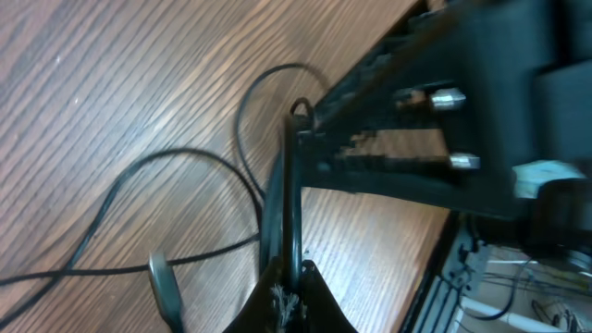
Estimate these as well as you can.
Operator: Camera distance of the point at x=267, y=156? Reply in plain English.
Robot: 0.314 m from the camera.
Operator: Tell me the distance from the viewpoint to the point at x=222, y=207. Reply in plain English.
Robot: 0.292 m or so.
Operator: Camera-to-point at x=363, y=310 range? Reply in plain English.
Robot: Somewhere near 0.350 m.
Operator: Find the depth of the point at x=524, y=43. Reply in plain English.
Robot: Approximately 0.072 m.
Operator: Estimate the real-world distance between the point at x=24, y=245 and the point at x=363, y=310. Reply in plain English.
Robot: 0.330 m
Operator: Report the depth value at the point at x=133, y=118. Reply in plain English.
Robot: About 0.265 m from the camera.
Operator: How far is the point at x=24, y=245 from me, looking through this camera? Reply in plain English.
Robot: Depth: 0.229 m.
Operator: I'm wondering how far the point at x=22, y=195 is from the point at x=524, y=43. Reply in plain English.
Robot: About 0.315 m apart.
